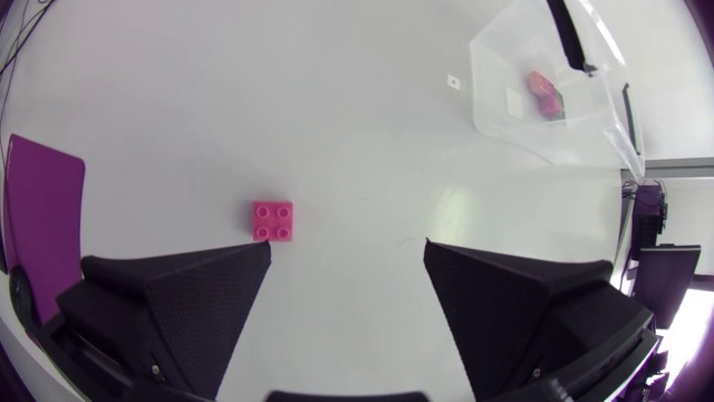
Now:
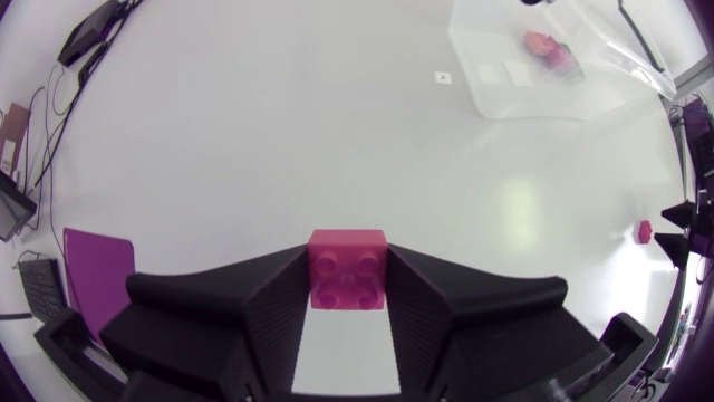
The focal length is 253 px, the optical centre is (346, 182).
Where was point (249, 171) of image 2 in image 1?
[243, 108]
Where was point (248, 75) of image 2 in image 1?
[269, 7]
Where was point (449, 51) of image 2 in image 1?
[464, 61]
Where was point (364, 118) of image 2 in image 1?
[375, 93]
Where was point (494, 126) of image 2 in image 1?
[482, 141]
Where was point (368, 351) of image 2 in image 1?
[324, 322]
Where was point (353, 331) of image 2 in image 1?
[314, 299]
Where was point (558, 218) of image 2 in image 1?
[509, 237]
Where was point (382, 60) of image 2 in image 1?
[405, 44]
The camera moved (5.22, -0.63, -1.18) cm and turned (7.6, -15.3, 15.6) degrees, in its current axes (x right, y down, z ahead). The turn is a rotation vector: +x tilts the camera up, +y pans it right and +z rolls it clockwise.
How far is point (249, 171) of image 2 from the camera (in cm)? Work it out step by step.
In image 1: (243, 108)
Lens distortion: too large to triangulate
Depth by eye ≈ 23.5 cm
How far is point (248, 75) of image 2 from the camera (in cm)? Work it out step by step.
In image 1: (269, 7)
Lens distortion: too large to triangulate
Depth by eye ≈ 25.7 cm
